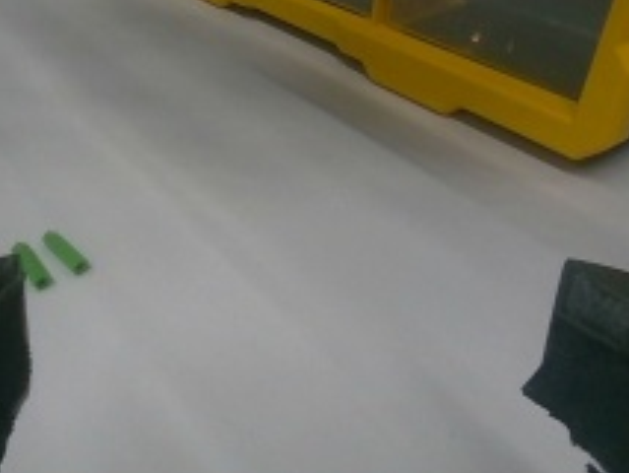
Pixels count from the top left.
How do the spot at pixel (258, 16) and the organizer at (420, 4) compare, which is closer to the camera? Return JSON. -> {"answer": "organizer at (420, 4)"}
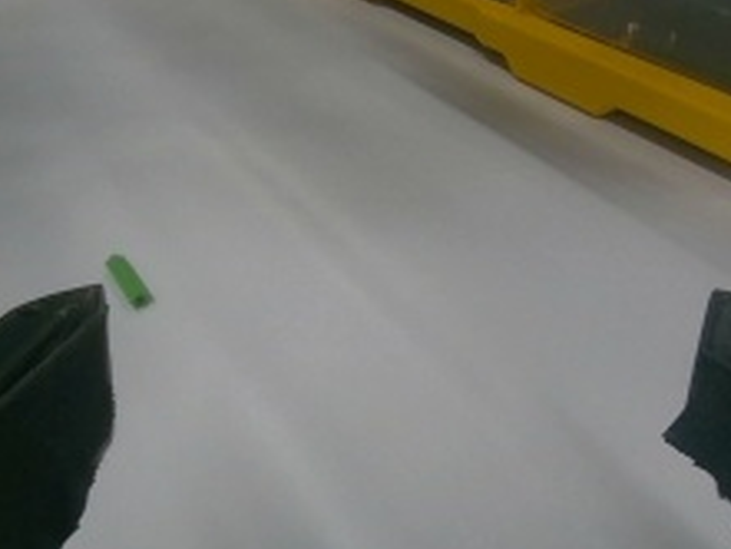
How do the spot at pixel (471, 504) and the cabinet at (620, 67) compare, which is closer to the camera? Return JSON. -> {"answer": "spot at pixel (471, 504)"}
